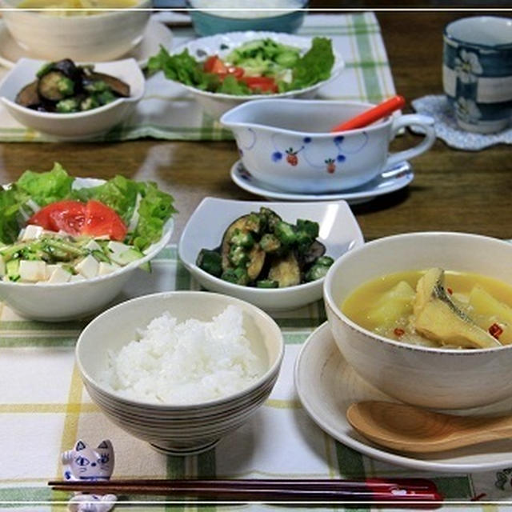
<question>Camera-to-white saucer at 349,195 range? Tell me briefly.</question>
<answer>It's about 1.27 m away.</answer>
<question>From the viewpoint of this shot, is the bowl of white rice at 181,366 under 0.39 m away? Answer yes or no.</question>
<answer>no</answer>
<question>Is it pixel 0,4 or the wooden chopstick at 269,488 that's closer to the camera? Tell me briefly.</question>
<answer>Looks like the wooden chopstick at 269,488.</answer>
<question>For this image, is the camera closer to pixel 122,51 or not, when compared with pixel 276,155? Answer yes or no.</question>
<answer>no</answer>
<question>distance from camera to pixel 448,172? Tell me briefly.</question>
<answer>Pixel 448,172 sits about 1.34 m away.</answer>
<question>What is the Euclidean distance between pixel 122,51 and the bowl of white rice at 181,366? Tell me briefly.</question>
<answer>They're about 0.63 m apart.</answer>
